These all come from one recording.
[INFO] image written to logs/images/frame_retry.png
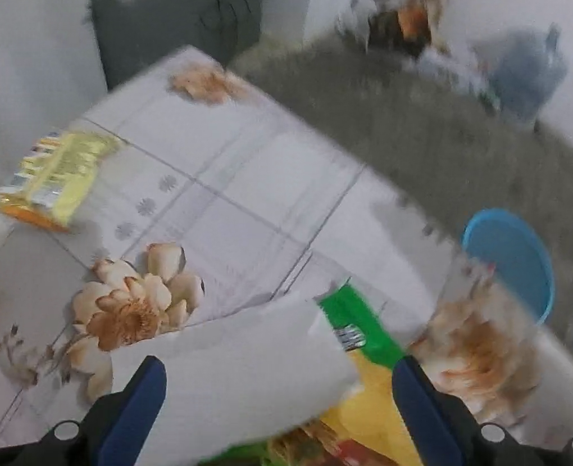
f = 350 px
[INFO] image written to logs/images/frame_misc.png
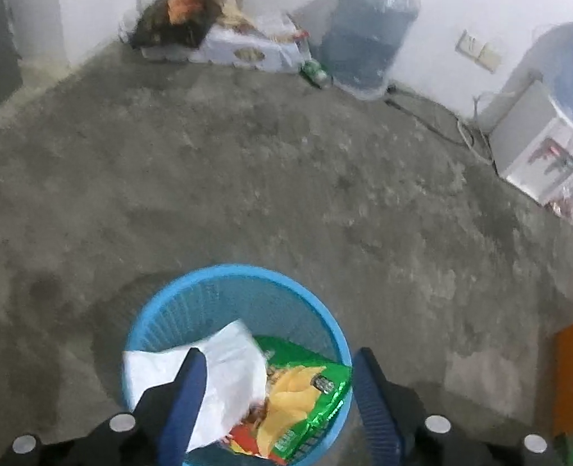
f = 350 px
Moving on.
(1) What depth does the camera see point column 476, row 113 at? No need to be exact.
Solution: 119 cm.
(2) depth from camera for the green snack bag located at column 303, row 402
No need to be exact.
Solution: 34 cm.
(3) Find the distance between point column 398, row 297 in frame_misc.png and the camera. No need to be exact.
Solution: 70 cm.
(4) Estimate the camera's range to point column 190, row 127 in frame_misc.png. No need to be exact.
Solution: 82 cm.
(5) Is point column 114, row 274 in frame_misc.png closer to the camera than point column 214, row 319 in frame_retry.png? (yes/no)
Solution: No.
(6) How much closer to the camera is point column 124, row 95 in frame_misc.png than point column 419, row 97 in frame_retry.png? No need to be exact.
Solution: 30 cm.
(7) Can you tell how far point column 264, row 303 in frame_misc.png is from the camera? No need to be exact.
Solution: 42 cm.
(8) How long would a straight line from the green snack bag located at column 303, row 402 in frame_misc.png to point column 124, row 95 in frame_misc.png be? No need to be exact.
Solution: 89 cm.
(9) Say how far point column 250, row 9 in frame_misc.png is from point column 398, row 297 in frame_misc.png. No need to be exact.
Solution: 113 cm.
